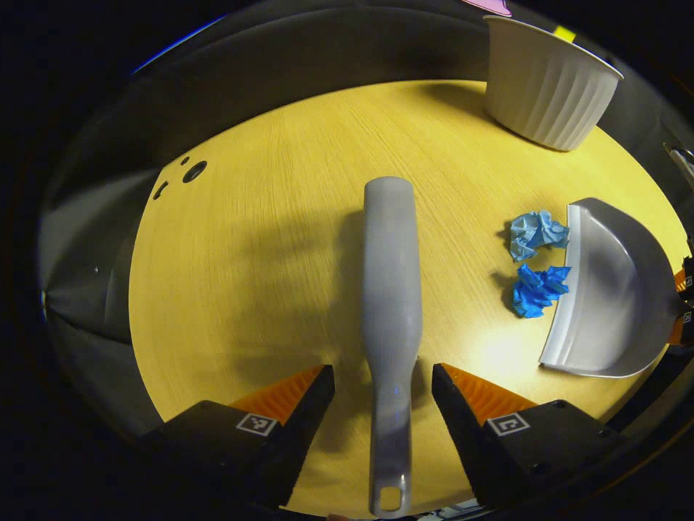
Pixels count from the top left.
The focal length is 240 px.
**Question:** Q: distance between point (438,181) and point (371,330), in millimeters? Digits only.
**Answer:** 166

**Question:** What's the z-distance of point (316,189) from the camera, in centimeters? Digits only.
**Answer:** 20.8

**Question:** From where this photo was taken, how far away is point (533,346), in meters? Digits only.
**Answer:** 0.128

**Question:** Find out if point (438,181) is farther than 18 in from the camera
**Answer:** nope

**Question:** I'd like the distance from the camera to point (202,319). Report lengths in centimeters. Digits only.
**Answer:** 18.0

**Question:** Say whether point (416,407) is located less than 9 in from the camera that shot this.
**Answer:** yep

